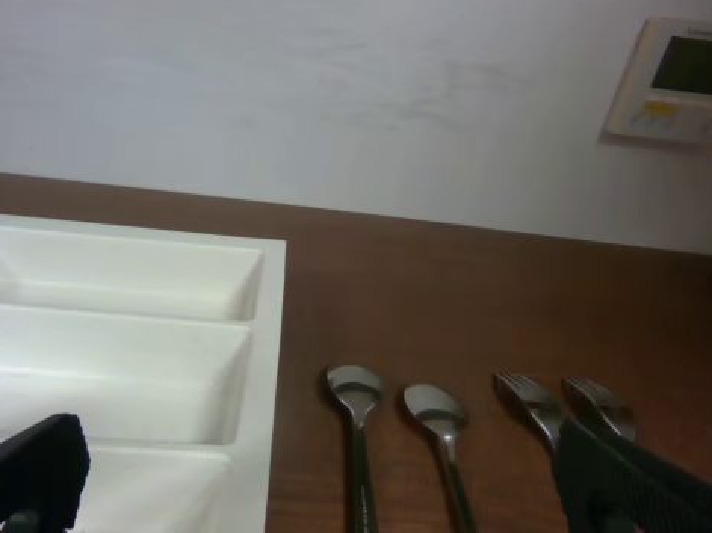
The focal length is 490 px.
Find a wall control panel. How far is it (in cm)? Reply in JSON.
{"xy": [693, 77], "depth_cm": 55.6}
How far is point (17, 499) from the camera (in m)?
0.074
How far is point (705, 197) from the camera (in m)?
0.622
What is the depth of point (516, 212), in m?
0.634
